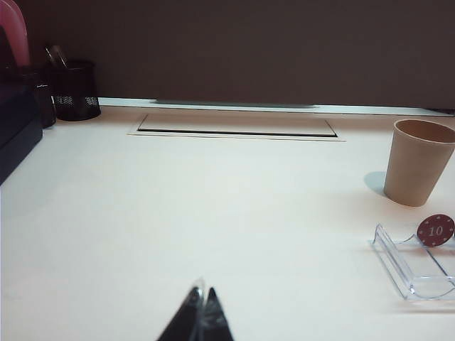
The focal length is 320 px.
Does aligning the hand with the tan paper cup involve moving right? Return JSON.
Answer:
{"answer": true}
Tool tip moves 40 centimetres along its heading. Still short of the tan paper cup afterwards? Return JSON.
Answer:
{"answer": false}
